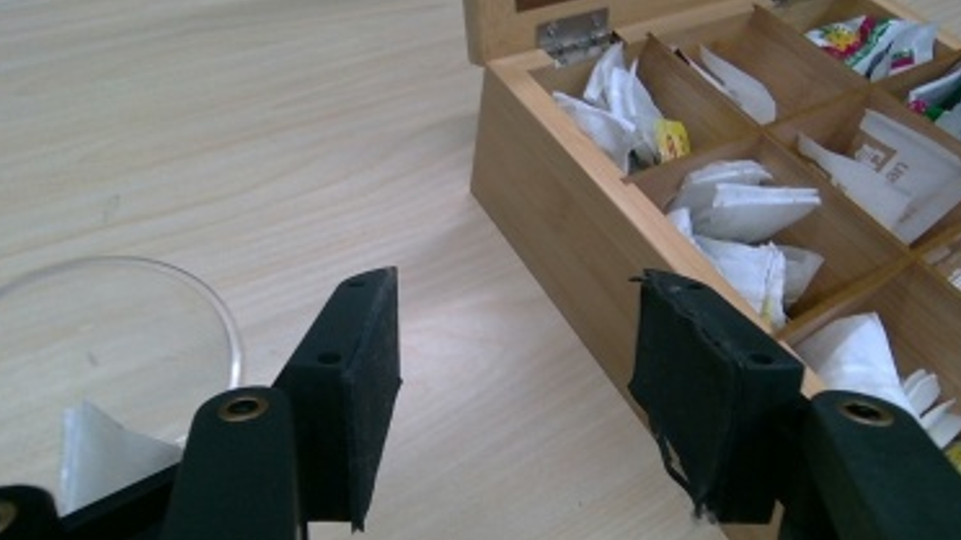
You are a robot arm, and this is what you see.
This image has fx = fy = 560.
The breadth of the metal hinge near <574, 37> is about 19 millimetres.
The white tea bag near <747, 86> lies at roughly 256 millimetres from the camera.
Between the box and the metal hinge near <574, 37>, the lens is nearest to the box.
